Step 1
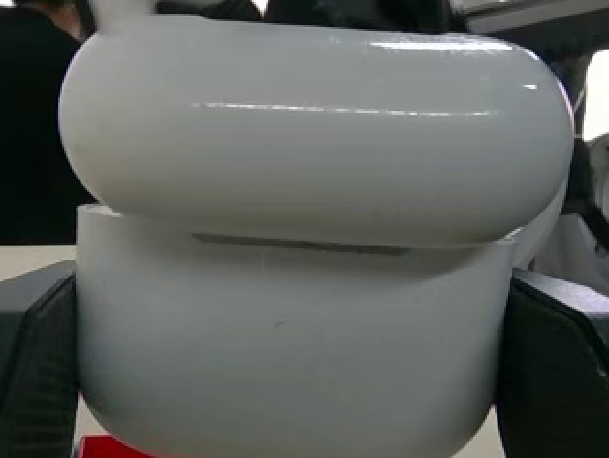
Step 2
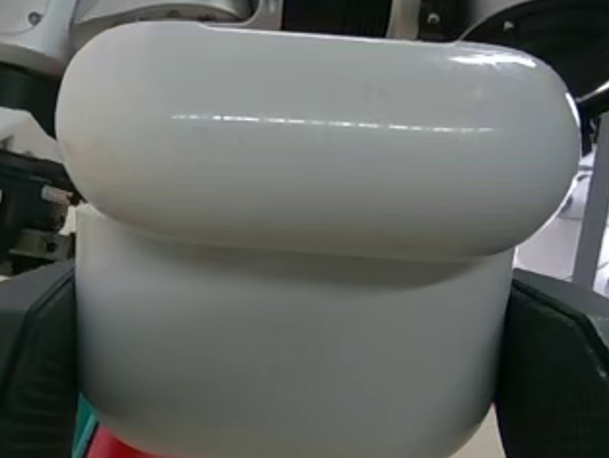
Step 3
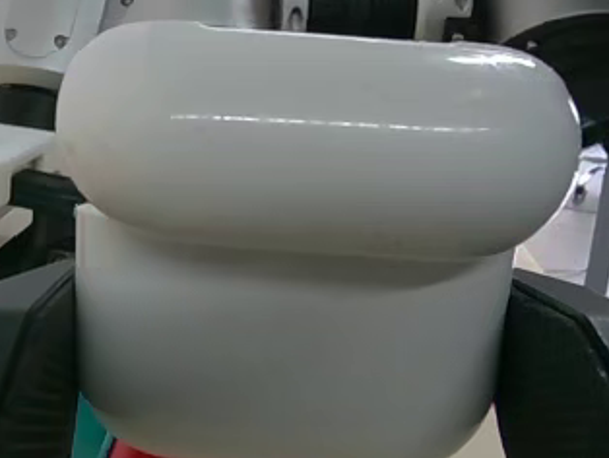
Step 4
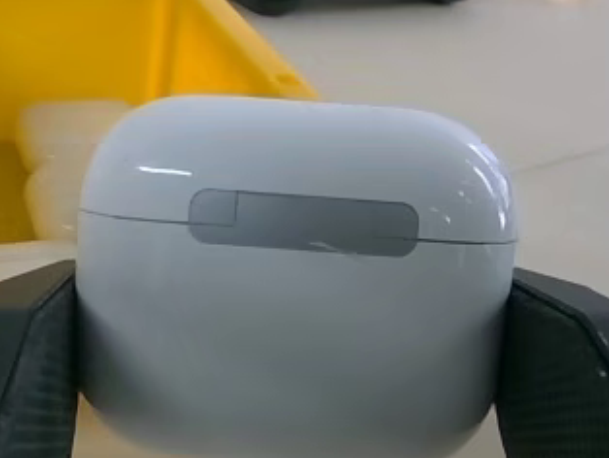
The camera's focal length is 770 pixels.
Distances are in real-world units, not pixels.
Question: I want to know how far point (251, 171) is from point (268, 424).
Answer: 1.1 inches

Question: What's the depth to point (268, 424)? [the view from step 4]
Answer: 3.4 inches

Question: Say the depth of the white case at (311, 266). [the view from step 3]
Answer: 3.3 inches

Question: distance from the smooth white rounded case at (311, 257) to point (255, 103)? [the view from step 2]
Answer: 0.7 inches

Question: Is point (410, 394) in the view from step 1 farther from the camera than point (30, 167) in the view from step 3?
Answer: No

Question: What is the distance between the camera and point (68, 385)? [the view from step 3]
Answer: 3.4 inches

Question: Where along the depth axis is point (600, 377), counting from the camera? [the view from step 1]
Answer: 2.8 inches

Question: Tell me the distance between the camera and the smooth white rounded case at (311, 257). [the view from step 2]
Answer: 3.3 inches

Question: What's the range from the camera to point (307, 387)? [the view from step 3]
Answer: 3.4 inches

